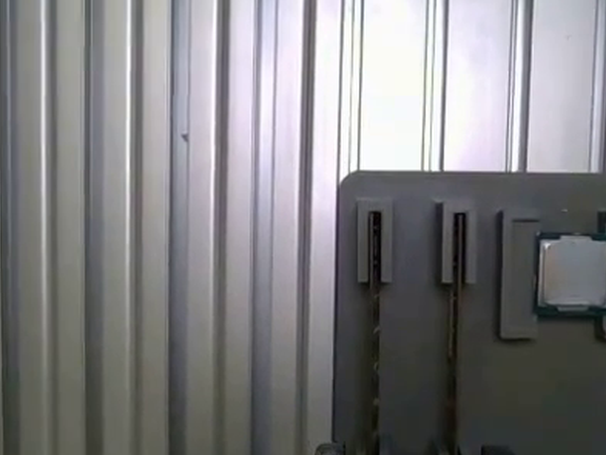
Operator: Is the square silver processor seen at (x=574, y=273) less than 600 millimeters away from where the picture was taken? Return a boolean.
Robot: true
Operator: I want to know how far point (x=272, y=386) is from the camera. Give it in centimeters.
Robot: 28.7 centimeters
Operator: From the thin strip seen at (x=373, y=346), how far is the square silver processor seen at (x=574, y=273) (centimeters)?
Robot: 9.5 centimeters
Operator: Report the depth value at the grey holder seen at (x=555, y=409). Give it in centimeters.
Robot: 26.7 centimeters
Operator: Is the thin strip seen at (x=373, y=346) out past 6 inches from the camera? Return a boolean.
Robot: true
